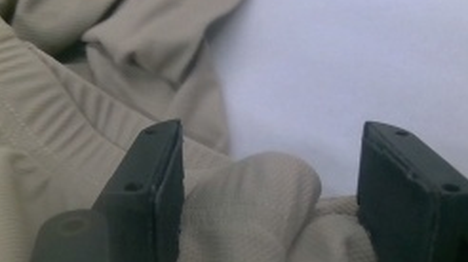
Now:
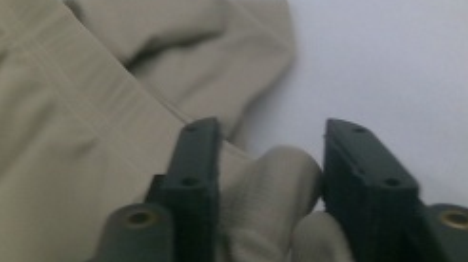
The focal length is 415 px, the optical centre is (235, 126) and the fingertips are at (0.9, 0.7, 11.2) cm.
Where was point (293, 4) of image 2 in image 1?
out of view
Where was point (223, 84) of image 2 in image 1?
[182, 11]
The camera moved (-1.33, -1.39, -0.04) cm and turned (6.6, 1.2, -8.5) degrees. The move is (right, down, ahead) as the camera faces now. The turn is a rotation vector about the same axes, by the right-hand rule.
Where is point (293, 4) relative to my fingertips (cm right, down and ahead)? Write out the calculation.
In image 1: out of view, so can't triangulate
Depth ~ 21.3 cm
Right of the camera = (x - centre x) * depth / focal length = (293 - 235) * 21.3 / 415 = 3.0 cm
Down from the camera = (y - centre y) * depth / focal length = (4 - 126) * 21.3 / 415 = -6.3 cm
Offset = (right, down, depth) - fingertips = (3.0, -6.3, 21.3) - (0.9, 0.7, 11.2) = (2.1, -7.0, 10.1) cm
Is that point where the fingertips would close? no
